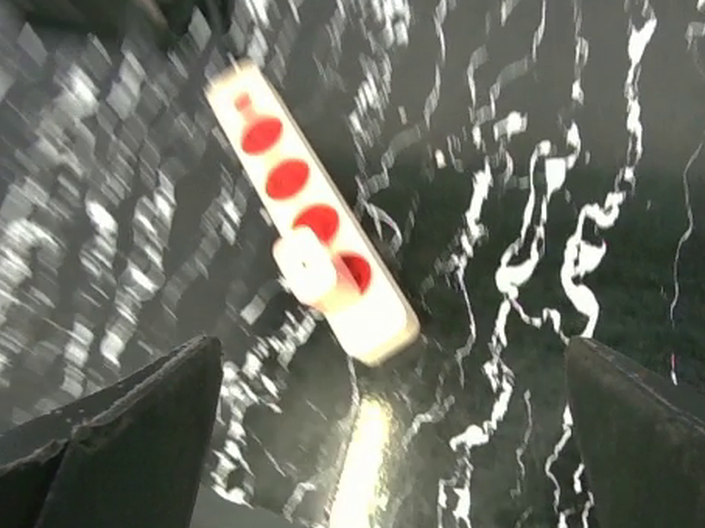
**Question:** What is the true 3D distance from the point at (235, 234) to the power strip seen at (302, 201), in centimetres? Don't use digits.
**Answer:** eight centimetres

**Question:** Depth estimate for the point at (598, 491), please. [centimetres] Don't use digits.
**Answer:** twelve centimetres

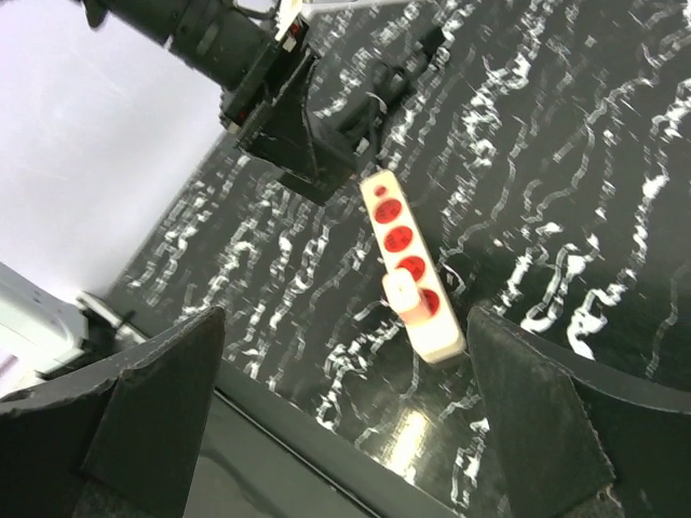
**Question:** What is the true 3D distance from the point at (215, 175) to the point at (636, 212), in centimetres? Don't use digits.
**Answer:** sixty-five centimetres

**Question:** Depth estimate for the point at (215, 175), please. [centimetres] Don't use digits.
**Answer:** seventy-seven centimetres

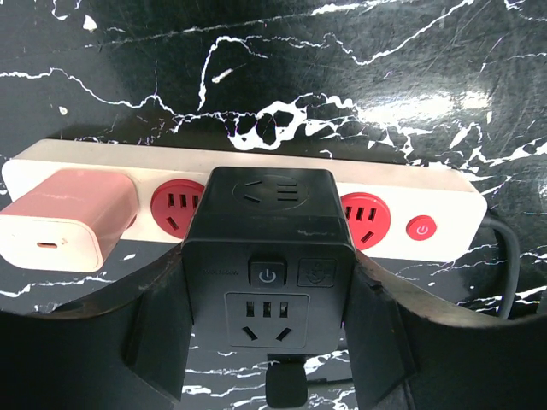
**Question:** What is the true 3D distance from the cream power strip seen at (444, 206) to the plug seen at (269, 257), in centimetres? Don't use digits.
**Answer:** eleven centimetres

**Question:** Depth estimate for the point at (241, 393), please. [centimetres] Don't use digits.
**Answer:** thirty-two centimetres

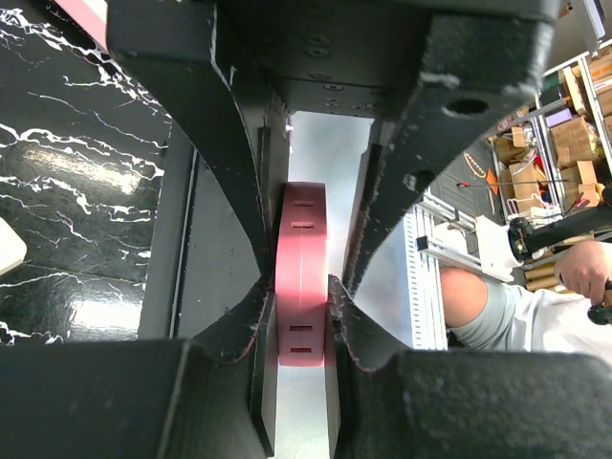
**Question:** What is the true 3D distance from the point at (245, 437) to the block seen at (302, 277), in centimetres? Don't use digits.
**Answer:** five centimetres

**Question:** Depth estimate for the point at (176, 229), please. [centimetres] Don't use digits.
**Answer:** forty-six centimetres

